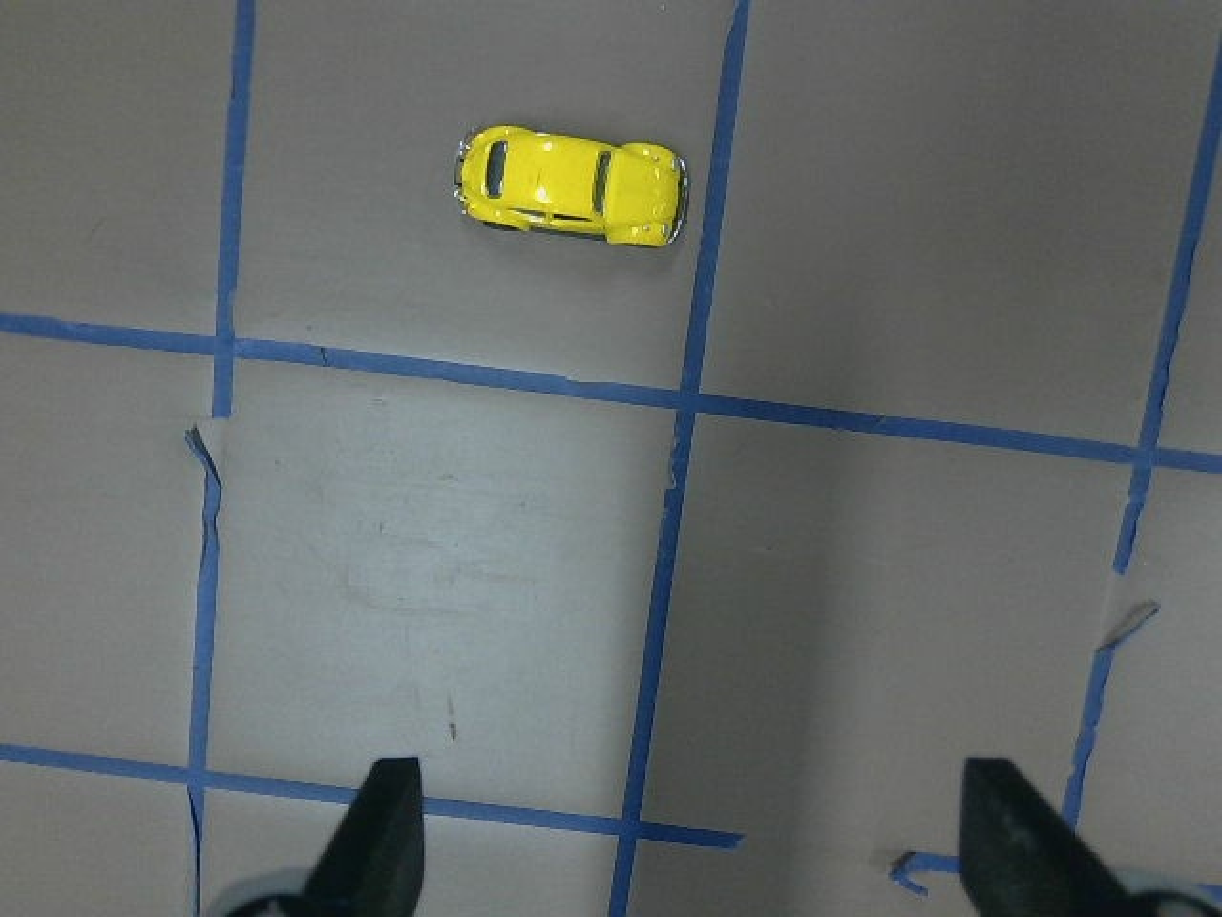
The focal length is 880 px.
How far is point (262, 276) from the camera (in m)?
0.453
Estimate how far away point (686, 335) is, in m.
0.456
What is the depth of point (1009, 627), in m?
0.476
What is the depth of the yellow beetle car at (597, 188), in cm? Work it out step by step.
Physical size ~ 11.4 cm
Edge pixels: (454, 170), (685, 200)
Size in the image = sqrt((685 - 454)**2 + (200 - 170)**2) = 233 px
Depth = focal length * physical size / size in the image = 880 * 11.4 / 233 = 43.1 cm
